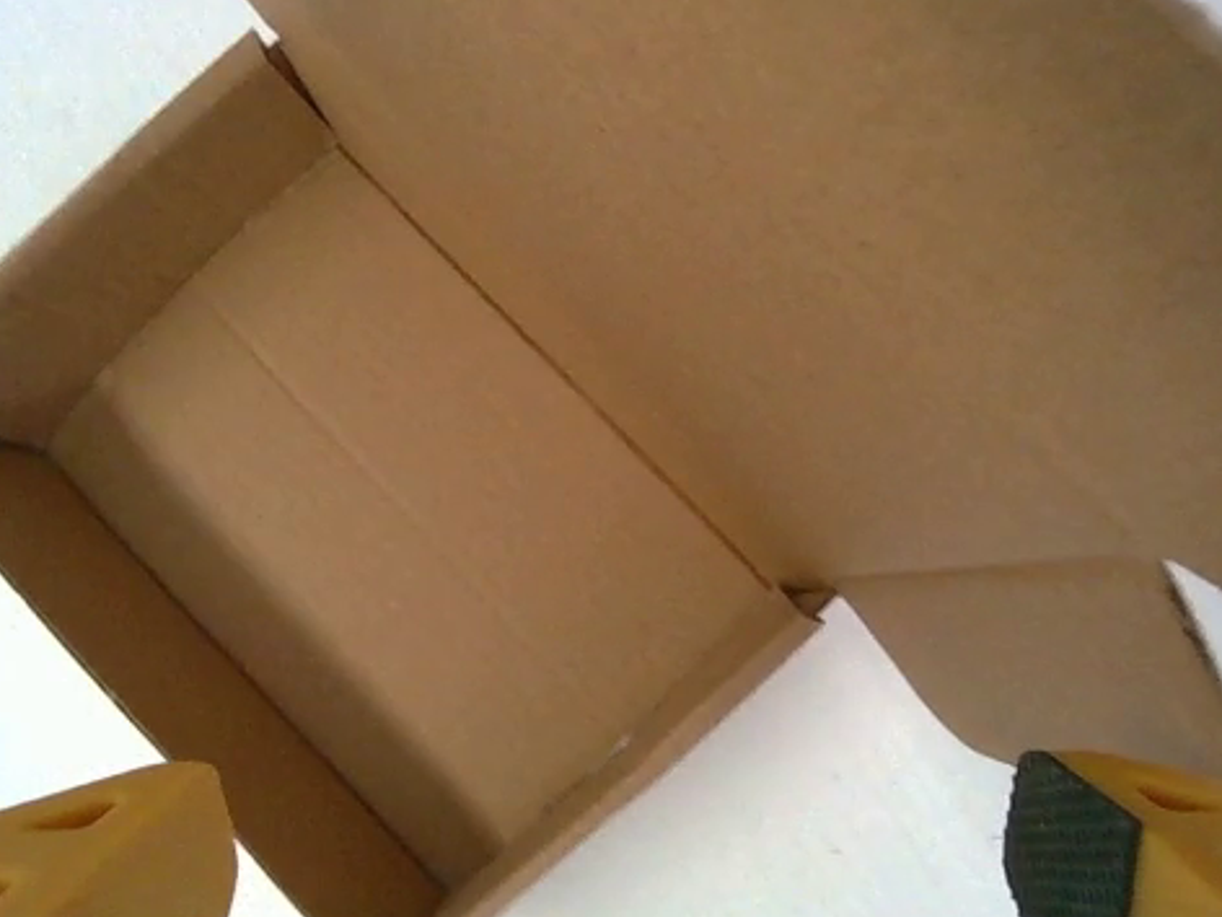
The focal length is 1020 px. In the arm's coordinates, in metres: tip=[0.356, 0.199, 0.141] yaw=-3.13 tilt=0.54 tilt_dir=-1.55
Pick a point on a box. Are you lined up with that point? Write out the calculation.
Box: at (423, 340)
Going straight down, the gripper lands at: (643, 651)
Gap right in the image ≈ -0.047 m
Gap up in the image ≈ 0.067 m
Image right, in the arm's axes = (cos(yaw), sin(yaw)) = (cos(-3.13), sin(-3.13)) = (-1.000, -0.012)
Image up, in the arm's axes = (-sin(yaw), cos(yaw)) = (0.012, -1.000)
Move = gap right × image right + gap up × image up = -0.047 × (-1.000, -0.012) + 0.067 × (0.012, -1.000) = (0.048, -0.066) m
Goal = tip + move = (0.356, 0.199) + (0.048, -0.066) = (0.404, 0.133) m
Distance to move = √(0.048² + (-0.066)²) = 0.082 m
Lined up (within 0.02 m)? 0.082 ≥ 0.02, so no
